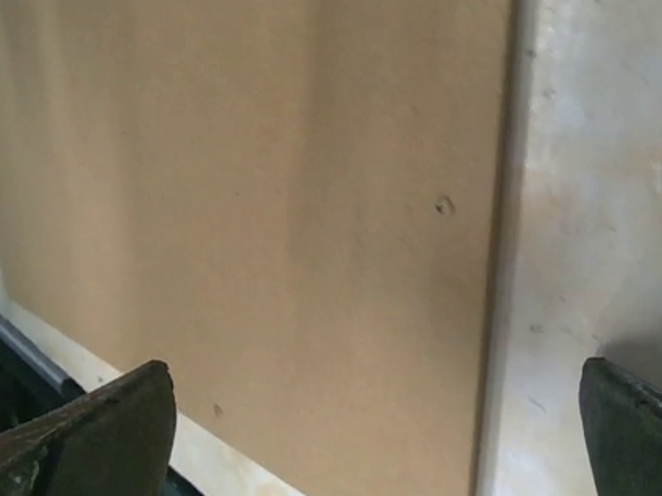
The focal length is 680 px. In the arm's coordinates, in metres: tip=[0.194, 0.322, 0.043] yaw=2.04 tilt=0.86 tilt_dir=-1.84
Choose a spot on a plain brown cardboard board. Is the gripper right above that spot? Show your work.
Plain brown cardboard board: pixel (228, 63)
Spot straight below the gripper: (456, 335)
Gap right in the picture ≈ -0.082 m
Gap up in the picture ≈ 0.064 m
Picture right, in the arm's axes = (cos(yaw), sin(yaw)) = (cos(2.04), sin(2.04)) = (-0.452, 0.892)
Picture up, in the arm's axes = (-sin(yaw), cos(yaw)) = (-0.892, -0.452)
Move = gap right · picture right + gap up · picture up = -0.082 · (-0.452, 0.892) + 0.064 · (-0.892, -0.452) = (-0.020, -0.102) m
New position = tip + move = (0.194, 0.322) + (-0.020, -0.102) = (0.174, 0.220) m
Length of the move = √((-0.020)² + (-0.102)²) = 0.104 m
Lined up (within 0.02 m)? 0.104 ≥ 0.02, so no
